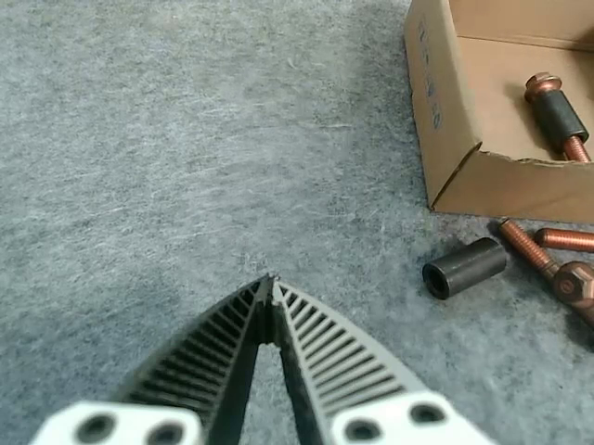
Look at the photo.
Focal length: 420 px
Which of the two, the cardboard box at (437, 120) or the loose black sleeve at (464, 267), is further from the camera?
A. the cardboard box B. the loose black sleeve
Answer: A
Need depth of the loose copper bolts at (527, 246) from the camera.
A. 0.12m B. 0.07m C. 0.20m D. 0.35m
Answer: C
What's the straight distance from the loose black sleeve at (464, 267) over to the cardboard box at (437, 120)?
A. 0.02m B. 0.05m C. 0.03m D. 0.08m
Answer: D
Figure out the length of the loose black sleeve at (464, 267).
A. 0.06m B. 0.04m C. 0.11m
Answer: B
